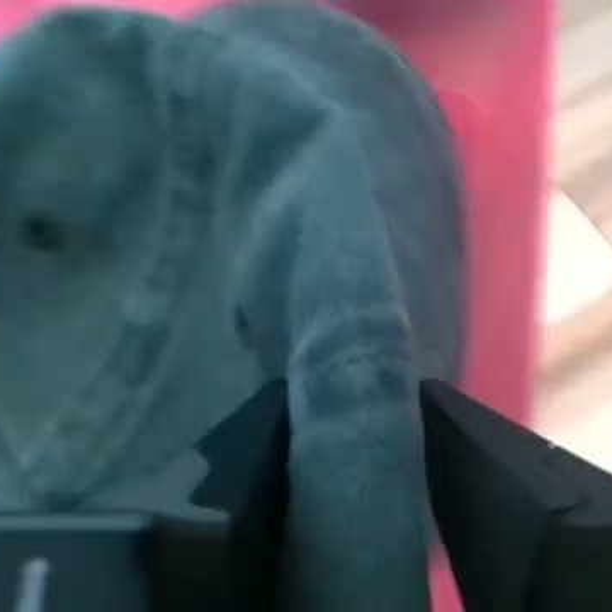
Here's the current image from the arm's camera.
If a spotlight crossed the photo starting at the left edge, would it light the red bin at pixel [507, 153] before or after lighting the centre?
after
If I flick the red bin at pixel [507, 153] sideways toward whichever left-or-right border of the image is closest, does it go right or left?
right
